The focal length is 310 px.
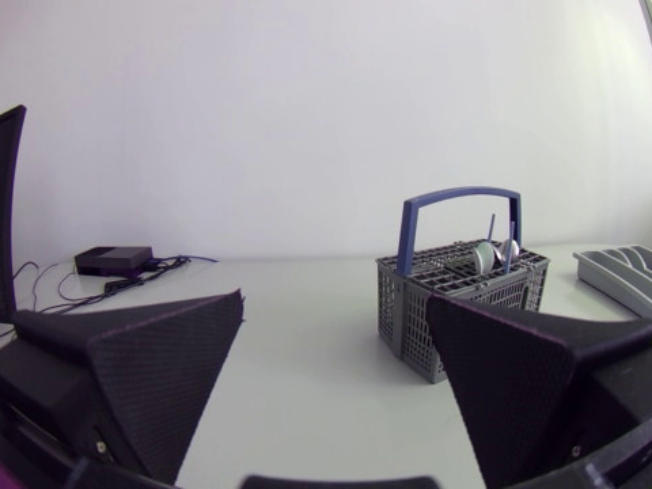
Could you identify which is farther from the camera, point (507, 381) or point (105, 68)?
point (105, 68)

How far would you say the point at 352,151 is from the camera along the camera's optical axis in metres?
0.751

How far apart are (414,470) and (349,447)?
0.066m

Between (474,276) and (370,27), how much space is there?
2.277ft

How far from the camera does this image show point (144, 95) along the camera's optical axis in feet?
2.365

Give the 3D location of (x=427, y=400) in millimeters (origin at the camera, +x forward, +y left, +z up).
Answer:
(299, -110, -175)

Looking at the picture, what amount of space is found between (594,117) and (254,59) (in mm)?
1102

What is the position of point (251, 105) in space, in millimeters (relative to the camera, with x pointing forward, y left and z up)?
(727, 196, 359)

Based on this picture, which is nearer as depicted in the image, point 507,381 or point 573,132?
point 507,381

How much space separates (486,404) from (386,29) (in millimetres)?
857

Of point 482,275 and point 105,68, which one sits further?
point 105,68

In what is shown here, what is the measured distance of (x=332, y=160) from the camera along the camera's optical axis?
2.493 ft

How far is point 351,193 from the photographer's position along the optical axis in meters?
0.780

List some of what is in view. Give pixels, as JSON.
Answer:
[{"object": "basket", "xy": [462, 295]}]

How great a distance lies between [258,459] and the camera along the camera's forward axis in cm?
23.2

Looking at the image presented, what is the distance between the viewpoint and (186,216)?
31.98 inches

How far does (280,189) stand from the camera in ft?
2.572

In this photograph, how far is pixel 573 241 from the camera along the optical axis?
2.588ft
